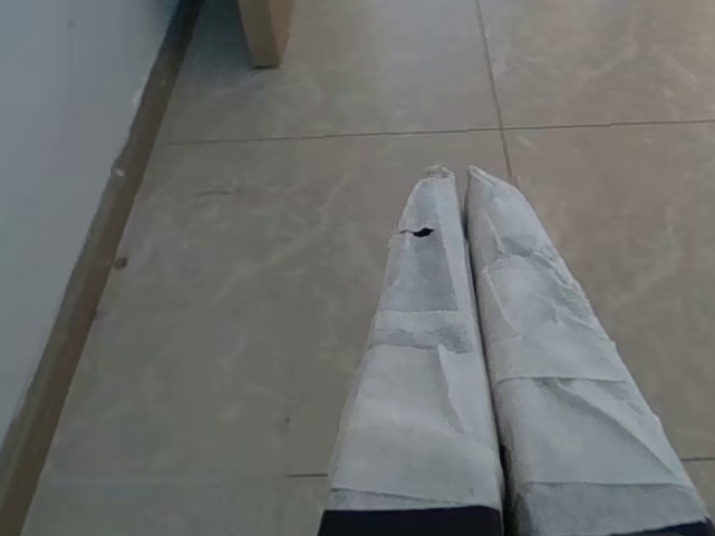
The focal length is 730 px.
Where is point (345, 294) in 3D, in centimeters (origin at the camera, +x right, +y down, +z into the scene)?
(-1.6, 3.6, 100.4)

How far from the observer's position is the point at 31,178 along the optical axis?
871 mm

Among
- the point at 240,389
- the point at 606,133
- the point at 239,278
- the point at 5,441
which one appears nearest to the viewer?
the point at 5,441

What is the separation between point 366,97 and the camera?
51.50 inches

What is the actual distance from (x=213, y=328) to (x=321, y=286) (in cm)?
15.4

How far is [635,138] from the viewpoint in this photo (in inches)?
46.41

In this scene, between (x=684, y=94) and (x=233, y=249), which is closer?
(x=233, y=249)

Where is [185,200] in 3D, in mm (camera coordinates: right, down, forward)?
(-268, -108, 1158)

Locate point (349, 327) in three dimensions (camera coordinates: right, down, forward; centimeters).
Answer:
(-0.9, 7.7, 96.6)

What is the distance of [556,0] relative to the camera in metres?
1.501

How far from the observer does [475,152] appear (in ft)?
3.879

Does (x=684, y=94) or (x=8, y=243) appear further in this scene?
(x=684, y=94)

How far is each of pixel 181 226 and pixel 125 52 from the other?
1.025 ft

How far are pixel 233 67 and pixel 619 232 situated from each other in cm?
79.3

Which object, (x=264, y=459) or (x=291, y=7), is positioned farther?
(x=291, y=7)

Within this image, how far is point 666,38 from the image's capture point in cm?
137.4

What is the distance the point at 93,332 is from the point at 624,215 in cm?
76.8

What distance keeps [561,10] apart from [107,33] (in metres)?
0.898

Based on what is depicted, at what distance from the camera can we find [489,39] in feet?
4.645

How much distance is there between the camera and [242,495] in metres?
0.825

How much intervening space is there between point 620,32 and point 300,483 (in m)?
1.078

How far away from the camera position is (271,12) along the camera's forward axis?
1.307 m

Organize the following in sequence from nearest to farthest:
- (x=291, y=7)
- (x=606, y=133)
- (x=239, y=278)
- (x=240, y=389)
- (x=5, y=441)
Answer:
(x=5, y=441), (x=240, y=389), (x=239, y=278), (x=606, y=133), (x=291, y=7)
